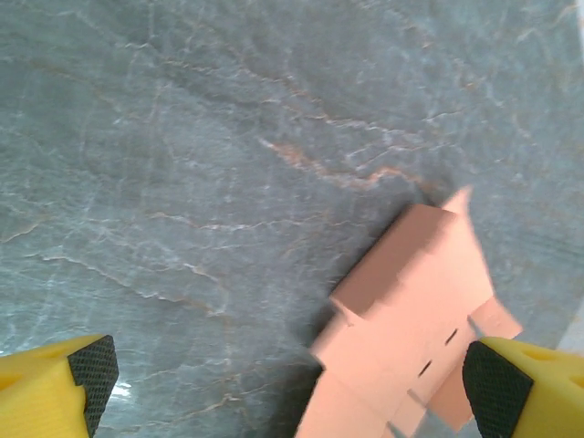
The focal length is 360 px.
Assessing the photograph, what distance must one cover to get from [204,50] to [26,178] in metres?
0.094

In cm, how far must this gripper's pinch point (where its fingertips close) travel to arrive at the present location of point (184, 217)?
11.2

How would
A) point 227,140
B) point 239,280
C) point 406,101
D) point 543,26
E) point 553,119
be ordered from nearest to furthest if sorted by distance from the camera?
point 227,140 < point 239,280 < point 406,101 < point 543,26 < point 553,119

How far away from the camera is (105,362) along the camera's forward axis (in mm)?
89

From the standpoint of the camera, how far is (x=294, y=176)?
0.216 m

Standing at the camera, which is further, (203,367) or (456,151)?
(456,151)

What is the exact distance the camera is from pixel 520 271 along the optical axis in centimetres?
45.8

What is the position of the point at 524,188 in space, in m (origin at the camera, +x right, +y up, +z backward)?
(0.264, 0.035, -0.396)

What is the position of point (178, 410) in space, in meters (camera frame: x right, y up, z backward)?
(-0.066, -0.116, -0.217)

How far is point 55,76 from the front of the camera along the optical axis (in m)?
0.139

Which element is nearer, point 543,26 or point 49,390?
point 49,390

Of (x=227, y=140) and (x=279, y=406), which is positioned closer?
(x=227, y=140)

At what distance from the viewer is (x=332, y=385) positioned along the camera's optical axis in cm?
28.4

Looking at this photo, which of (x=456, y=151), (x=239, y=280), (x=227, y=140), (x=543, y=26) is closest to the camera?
(x=227, y=140)

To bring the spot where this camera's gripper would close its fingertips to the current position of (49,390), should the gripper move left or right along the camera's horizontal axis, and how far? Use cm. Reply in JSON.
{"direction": "left", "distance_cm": 4.7}

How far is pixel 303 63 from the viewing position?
0.198 m

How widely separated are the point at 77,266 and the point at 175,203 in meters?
0.053

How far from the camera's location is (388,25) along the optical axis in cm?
22.4

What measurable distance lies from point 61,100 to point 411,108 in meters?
0.215

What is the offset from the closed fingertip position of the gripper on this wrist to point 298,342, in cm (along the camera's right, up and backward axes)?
(0.7, -5.4, -16.7)

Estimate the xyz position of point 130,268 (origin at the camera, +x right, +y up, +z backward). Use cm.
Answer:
(-7.7, -2.4, -17.7)

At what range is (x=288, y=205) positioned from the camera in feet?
0.723

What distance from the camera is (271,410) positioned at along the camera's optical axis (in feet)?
0.867

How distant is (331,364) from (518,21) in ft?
1.063

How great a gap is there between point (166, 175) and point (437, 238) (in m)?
0.191

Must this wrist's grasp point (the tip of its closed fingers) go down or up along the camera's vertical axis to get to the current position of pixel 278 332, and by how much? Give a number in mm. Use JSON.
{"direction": "down", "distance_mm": 43}

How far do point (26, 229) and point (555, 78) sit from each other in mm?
466
